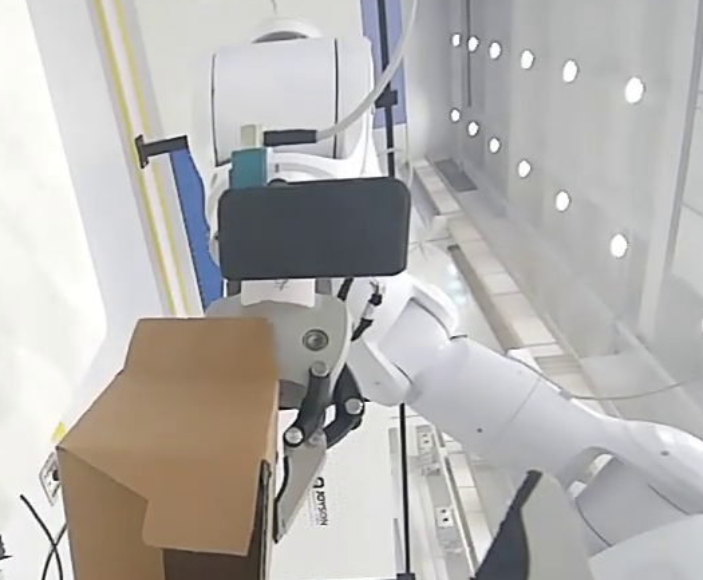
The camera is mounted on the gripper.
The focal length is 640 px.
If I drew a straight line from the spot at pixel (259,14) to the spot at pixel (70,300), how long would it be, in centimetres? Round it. 256 centimetres
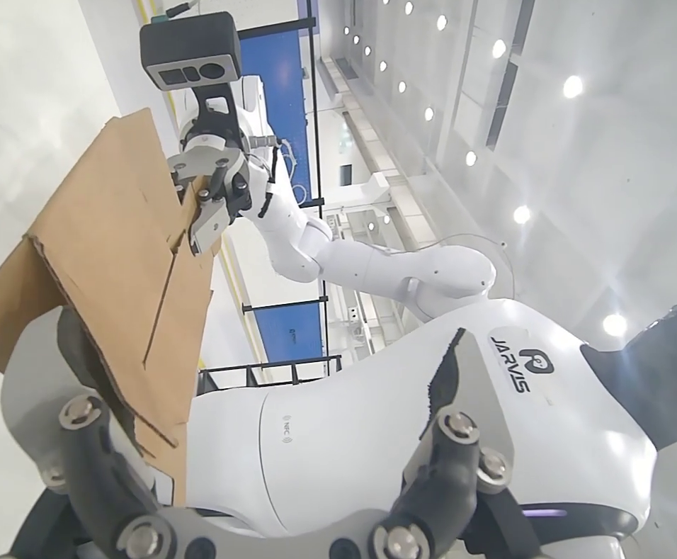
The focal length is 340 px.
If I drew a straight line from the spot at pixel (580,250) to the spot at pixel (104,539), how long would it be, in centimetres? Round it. 503 centimetres
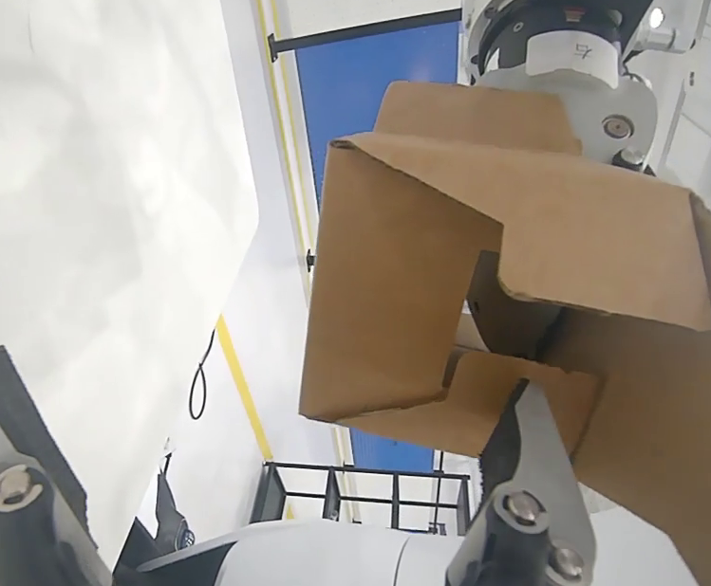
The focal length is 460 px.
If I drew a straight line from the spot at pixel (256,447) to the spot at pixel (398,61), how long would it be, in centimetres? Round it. 233 centimetres
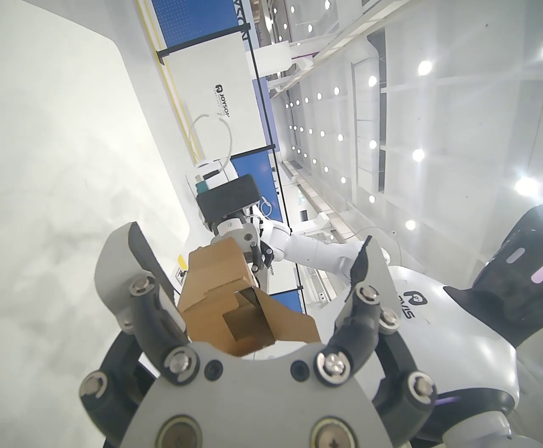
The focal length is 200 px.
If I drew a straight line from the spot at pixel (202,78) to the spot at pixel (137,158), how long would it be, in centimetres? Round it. 268 centimetres
